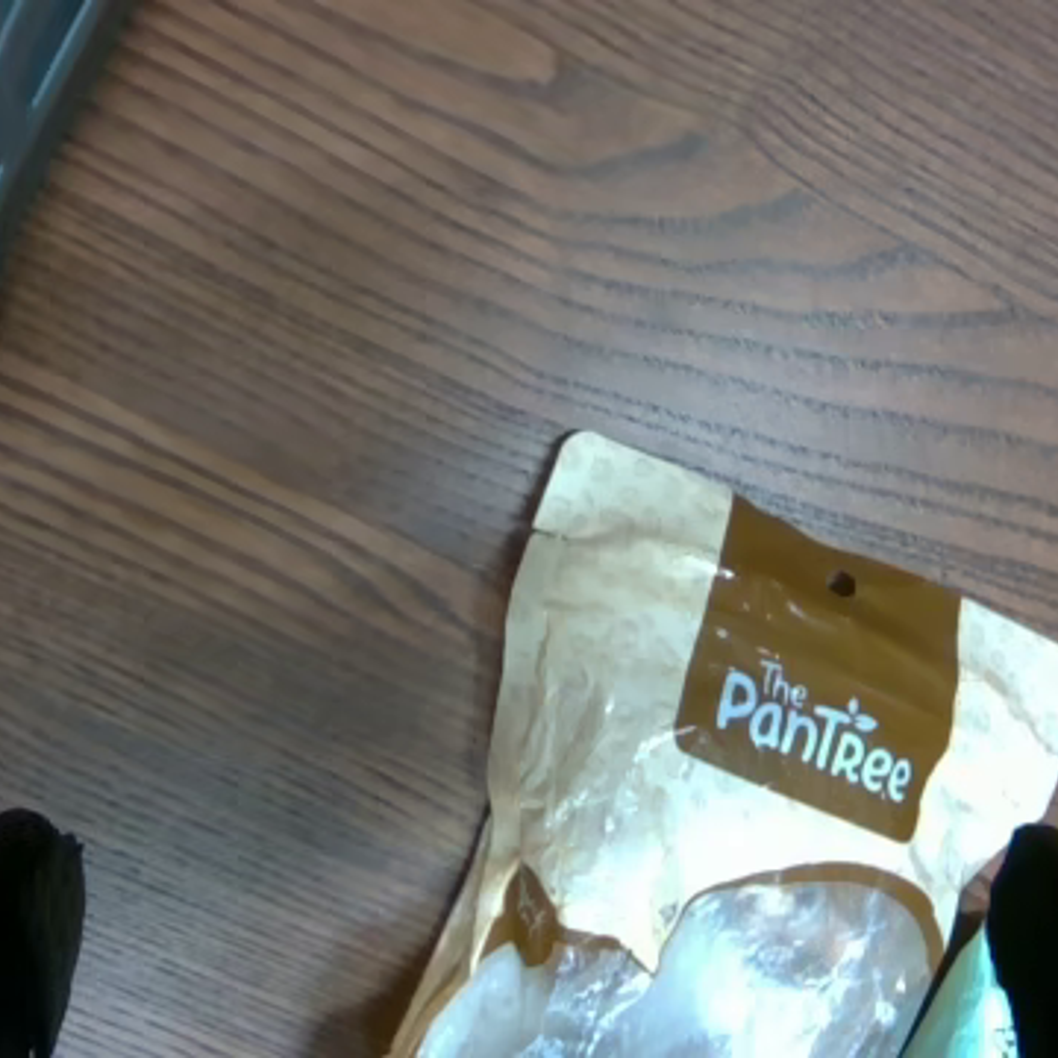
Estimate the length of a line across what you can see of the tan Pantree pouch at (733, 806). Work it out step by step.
Physical size ~ 12.3 cm
Edge pixels: (491, 743), (974, 870)
Size in pixels = sqrt((974 - 491)**2 + (870 - 743)**2) = 499 px
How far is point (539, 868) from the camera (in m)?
0.209
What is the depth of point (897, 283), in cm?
24.1
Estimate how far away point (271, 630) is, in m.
0.233
